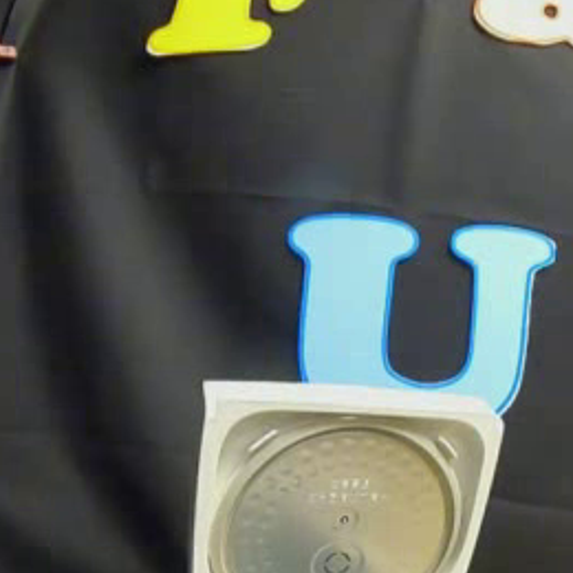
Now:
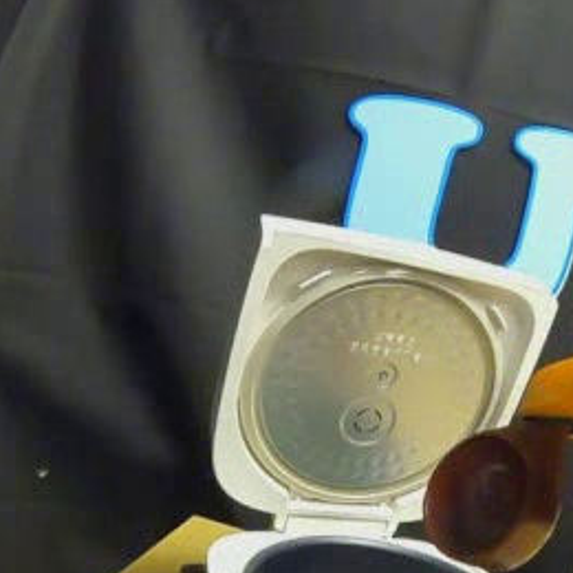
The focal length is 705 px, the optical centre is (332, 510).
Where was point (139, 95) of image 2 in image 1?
[84, 242]
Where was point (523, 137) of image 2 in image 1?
[459, 239]
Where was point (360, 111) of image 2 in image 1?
[298, 234]
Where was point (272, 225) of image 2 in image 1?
[215, 393]
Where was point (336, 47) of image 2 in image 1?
[265, 169]
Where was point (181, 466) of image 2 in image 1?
out of view
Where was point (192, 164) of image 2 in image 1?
[145, 305]
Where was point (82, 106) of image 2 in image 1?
[31, 258]
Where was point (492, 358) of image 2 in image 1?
[449, 489]
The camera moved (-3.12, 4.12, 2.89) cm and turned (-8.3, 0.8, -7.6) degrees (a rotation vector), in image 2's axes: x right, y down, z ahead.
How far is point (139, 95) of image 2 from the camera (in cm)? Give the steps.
Same point in image 1: (84, 242)
Lens distortion: too large to triangulate
Depth ≈ 73.7 cm
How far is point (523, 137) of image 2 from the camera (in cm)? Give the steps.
Same point in image 1: (459, 239)
Lens distortion: too large to triangulate
Depth ≈ 72.4 cm
